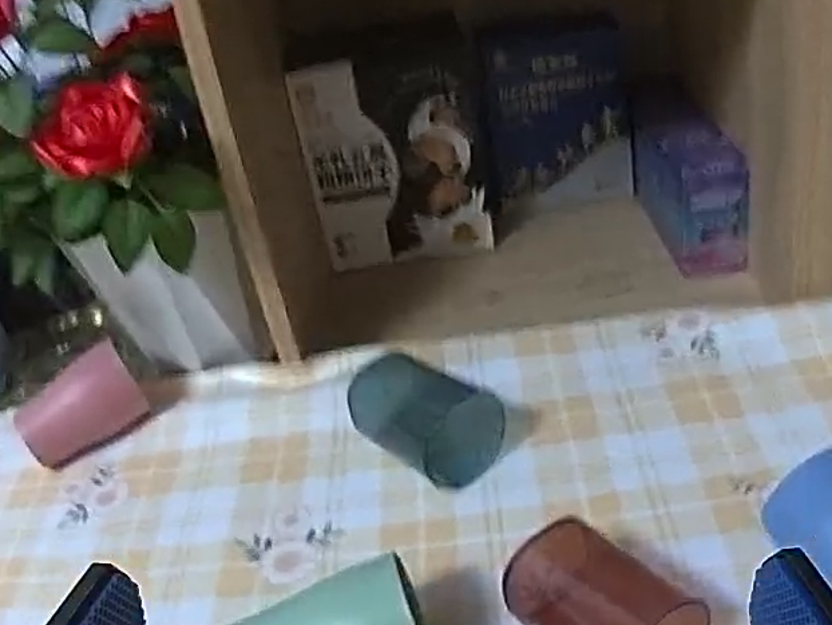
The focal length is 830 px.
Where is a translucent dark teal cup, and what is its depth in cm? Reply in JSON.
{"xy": [434, 422], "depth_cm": 51.8}
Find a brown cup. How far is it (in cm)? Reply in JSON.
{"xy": [619, 621], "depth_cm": 36.2}
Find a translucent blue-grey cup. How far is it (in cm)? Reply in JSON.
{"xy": [827, 506], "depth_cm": 39.8}
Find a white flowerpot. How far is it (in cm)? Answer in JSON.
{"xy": [187, 319], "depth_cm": 65.6}
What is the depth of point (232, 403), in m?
0.654
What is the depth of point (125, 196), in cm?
54.0
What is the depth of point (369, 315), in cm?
78.3
